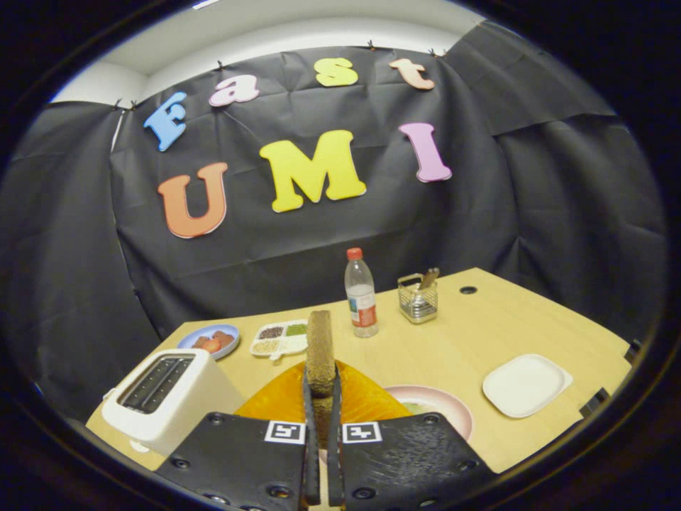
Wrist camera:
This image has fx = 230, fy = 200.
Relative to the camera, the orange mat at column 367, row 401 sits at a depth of 3.4 inches.
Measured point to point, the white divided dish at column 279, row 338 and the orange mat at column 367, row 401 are 20.1 inches apart.
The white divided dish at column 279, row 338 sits 21.2 inches from the camera.
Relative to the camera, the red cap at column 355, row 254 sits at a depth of 19.0 inches.
